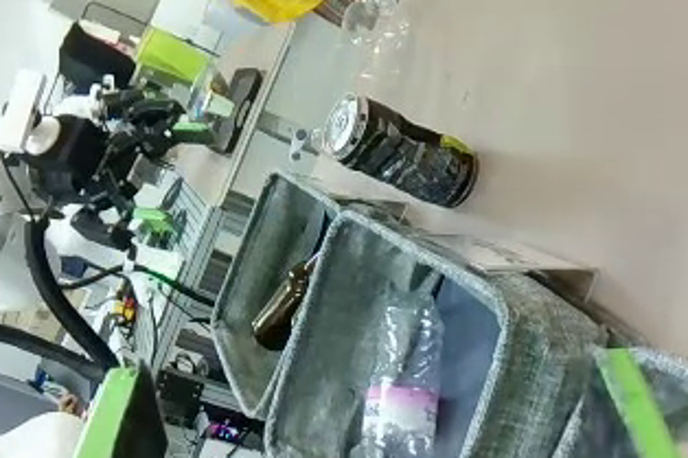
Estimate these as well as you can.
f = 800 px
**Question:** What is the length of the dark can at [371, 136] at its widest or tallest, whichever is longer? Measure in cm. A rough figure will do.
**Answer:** 14 centimetres

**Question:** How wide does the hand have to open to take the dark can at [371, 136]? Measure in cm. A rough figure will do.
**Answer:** 5 centimetres

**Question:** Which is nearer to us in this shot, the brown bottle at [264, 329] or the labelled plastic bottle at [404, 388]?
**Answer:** The labelled plastic bottle

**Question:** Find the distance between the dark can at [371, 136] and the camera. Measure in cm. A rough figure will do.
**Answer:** 64 centimetres

